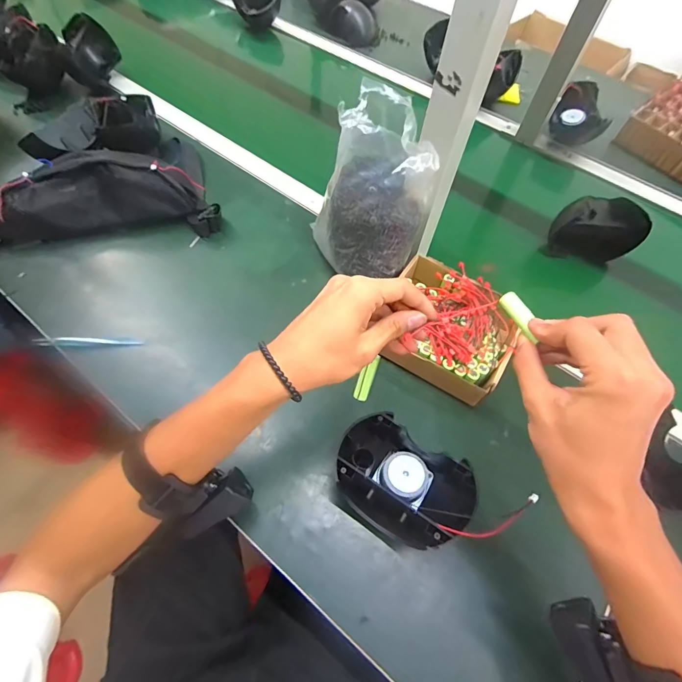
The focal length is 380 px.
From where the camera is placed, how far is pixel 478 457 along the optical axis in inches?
17.91

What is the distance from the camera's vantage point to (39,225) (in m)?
0.542

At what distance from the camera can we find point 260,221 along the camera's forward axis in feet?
2.010

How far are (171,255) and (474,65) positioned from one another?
44.2 centimetres

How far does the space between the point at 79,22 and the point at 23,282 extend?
542 millimetres

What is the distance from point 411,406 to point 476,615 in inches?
8.73

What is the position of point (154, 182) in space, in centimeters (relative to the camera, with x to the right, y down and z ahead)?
(-27.3, -23.2, 56.1)

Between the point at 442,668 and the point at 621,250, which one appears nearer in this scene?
the point at 442,668

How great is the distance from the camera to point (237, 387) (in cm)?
28.9

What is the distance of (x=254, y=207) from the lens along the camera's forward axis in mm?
631

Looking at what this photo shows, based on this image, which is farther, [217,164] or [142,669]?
[217,164]

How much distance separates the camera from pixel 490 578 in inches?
15.45

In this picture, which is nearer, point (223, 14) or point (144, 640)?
point (144, 640)

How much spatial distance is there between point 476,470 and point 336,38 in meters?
1.026

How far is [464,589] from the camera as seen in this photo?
1.257 feet

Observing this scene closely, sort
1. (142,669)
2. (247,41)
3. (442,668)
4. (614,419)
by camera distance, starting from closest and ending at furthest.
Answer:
(614,419) → (442,668) → (142,669) → (247,41)

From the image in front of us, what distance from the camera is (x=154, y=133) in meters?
0.649

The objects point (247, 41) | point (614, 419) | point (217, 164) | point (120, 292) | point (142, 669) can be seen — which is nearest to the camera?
point (614, 419)

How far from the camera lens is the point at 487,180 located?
87.9 centimetres

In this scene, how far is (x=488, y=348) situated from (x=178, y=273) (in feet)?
1.390

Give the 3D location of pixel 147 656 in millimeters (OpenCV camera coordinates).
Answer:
(-204, 333, 404)

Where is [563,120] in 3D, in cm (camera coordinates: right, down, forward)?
(42.8, -42.3, 73.5)

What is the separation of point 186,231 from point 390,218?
1.049 feet
